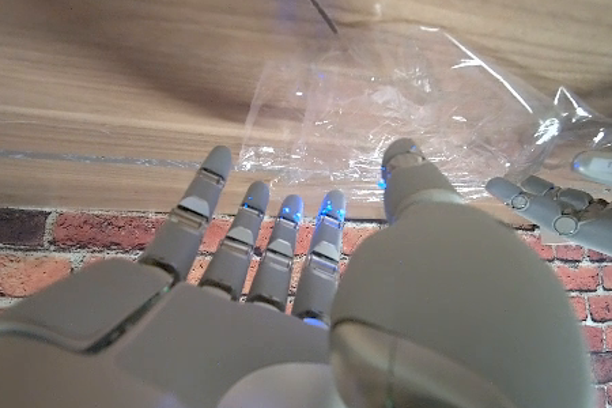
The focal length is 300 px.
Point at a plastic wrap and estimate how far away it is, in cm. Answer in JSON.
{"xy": [396, 83], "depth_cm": 15.6}
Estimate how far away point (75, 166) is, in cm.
29.3
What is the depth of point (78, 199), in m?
0.42
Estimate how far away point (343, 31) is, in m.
0.13
